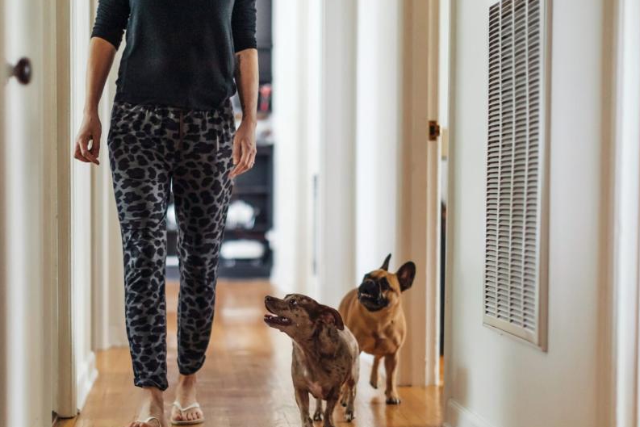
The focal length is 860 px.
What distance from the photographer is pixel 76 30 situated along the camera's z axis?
8.12ft

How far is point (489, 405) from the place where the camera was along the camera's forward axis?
78.5 inches

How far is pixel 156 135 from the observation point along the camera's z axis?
1.99 meters

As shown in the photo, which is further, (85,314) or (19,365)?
(85,314)

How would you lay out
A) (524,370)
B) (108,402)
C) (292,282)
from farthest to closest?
1. (292,282)
2. (108,402)
3. (524,370)

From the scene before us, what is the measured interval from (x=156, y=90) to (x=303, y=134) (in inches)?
138

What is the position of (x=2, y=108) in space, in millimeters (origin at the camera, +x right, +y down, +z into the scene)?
(-504, -166, 1345)

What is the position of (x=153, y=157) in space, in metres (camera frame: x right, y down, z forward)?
(-0.39, -0.13, 1.99)

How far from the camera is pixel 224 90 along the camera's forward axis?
207 centimetres

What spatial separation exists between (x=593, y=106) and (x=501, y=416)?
78cm

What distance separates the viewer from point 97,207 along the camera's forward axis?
3.28 m

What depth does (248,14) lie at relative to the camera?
2183mm

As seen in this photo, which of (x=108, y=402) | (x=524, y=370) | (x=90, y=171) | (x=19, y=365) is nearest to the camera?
(x=19, y=365)

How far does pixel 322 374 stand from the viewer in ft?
6.78

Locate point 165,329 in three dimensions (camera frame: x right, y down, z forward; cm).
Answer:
(-37, 28, 205)

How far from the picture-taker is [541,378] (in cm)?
169

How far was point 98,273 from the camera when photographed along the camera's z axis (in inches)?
130

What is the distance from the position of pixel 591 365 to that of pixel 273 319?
31.7 inches

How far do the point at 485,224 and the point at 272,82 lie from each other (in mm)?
5232

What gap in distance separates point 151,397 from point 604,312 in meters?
1.08

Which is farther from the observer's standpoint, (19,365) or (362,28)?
(362,28)

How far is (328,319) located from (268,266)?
16.0 ft

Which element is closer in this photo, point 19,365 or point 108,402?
point 19,365
